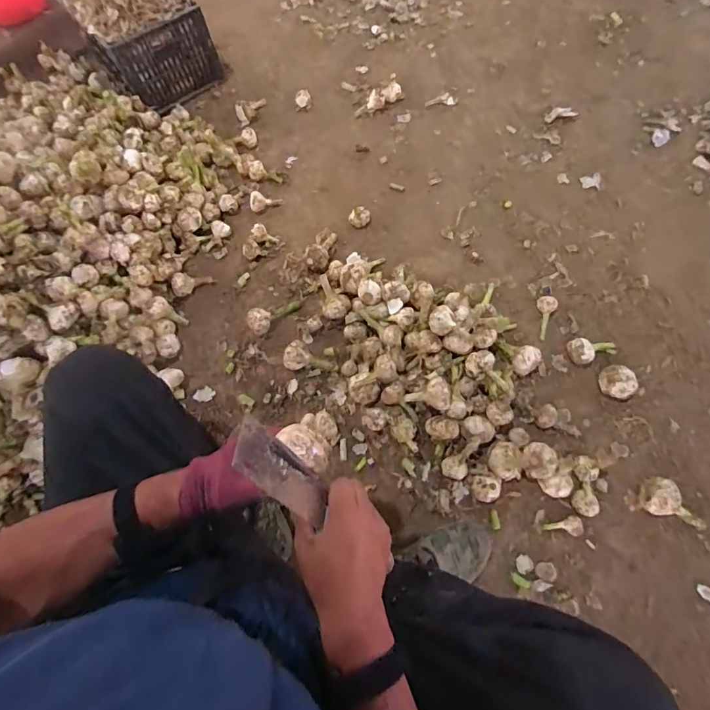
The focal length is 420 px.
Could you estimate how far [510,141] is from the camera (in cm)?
123.0

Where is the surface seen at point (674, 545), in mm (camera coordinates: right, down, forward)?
(609, 359, 828)

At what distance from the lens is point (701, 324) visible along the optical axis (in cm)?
99.4

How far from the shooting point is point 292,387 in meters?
0.975

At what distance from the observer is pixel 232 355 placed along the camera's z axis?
3.342 feet

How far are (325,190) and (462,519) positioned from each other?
934 mm

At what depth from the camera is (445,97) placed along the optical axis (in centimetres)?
130.9

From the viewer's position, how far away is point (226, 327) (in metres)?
1.060

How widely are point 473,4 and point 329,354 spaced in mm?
1610

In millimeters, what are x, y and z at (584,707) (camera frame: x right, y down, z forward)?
(204, 309, 400)

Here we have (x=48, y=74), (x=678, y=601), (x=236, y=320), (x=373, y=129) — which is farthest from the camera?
(x=48, y=74)

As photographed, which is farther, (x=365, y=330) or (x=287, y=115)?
(x=287, y=115)

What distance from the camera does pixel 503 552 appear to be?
2.741ft

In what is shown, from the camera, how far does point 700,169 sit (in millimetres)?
1176

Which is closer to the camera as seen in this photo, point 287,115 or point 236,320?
point 236,320

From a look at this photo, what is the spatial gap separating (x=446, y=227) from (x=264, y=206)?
0.518 m

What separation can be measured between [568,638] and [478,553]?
1.143 feet

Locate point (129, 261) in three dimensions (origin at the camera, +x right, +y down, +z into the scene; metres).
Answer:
(-0.543, -0.229, 0.995)

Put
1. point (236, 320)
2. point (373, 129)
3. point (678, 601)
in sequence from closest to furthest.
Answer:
point (678, 601) → point (236, 320) → point (373, 129)

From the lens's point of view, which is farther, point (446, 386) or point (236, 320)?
point (236, 320)

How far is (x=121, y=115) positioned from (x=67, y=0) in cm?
39.0

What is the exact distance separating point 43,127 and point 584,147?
5.349 feet

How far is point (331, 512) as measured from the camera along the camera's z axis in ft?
1.371
